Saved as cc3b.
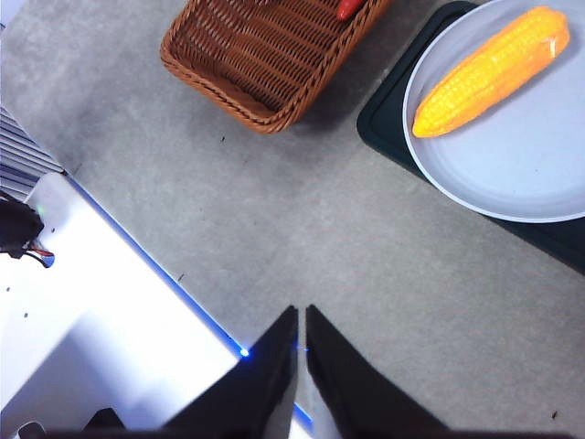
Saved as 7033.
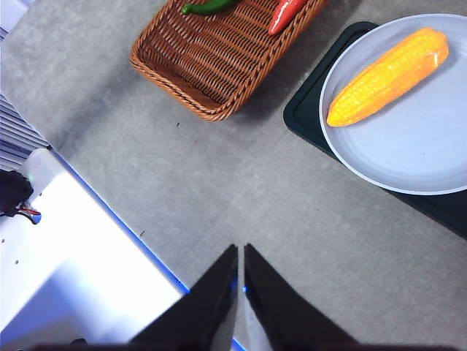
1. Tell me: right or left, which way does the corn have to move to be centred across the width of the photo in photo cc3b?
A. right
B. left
B.
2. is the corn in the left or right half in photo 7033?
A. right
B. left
A.
